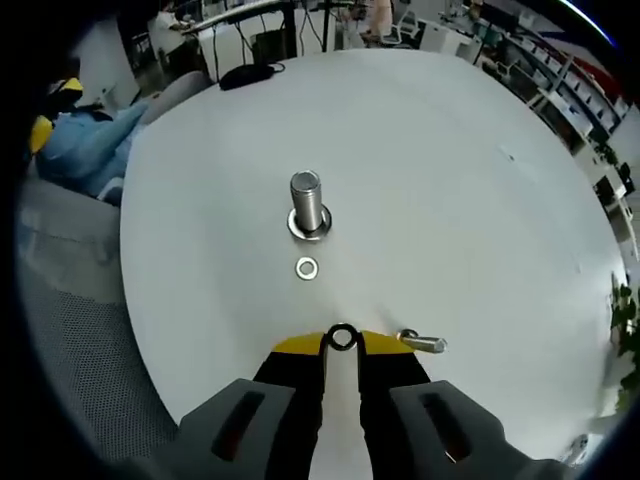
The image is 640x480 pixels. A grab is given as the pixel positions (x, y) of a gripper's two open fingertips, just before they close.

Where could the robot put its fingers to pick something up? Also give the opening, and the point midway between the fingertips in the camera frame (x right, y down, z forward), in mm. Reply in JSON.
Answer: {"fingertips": [[280, 213], [336, 205]], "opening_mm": 41, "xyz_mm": [-19, -22, 149]}

